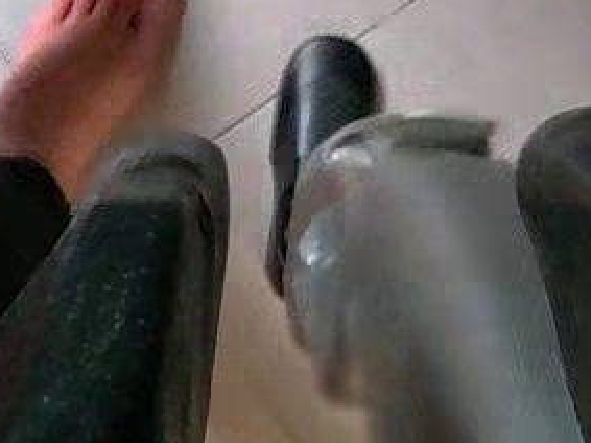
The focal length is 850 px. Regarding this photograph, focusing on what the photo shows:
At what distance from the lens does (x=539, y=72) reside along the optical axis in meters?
0.615

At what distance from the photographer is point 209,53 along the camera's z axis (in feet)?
2.050

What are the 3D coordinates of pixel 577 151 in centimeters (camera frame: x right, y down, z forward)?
(2.9, -0.7, 8.7)

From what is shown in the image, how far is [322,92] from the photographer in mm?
592

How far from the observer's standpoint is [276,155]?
632mm

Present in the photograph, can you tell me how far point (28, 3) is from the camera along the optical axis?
0.623 meters

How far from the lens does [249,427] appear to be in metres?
0.693

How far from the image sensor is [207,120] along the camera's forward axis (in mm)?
640

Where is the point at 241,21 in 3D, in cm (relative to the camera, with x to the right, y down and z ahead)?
(-4.1, -14.8, 61.6)

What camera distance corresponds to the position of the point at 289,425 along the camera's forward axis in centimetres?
68.9

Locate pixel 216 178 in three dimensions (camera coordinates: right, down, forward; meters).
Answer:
(-0.009, -0.005, 0.094)

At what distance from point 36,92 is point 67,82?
0.070ft

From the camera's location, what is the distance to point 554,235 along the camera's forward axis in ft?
0.302
